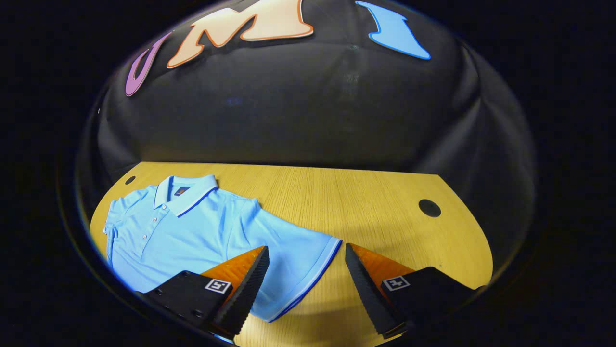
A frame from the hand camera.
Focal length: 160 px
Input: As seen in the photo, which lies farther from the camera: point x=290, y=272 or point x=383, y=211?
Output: point x=383, y=211
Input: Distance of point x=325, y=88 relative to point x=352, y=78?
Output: 0.061 meters
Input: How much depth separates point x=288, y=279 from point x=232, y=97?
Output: 0.120 meters
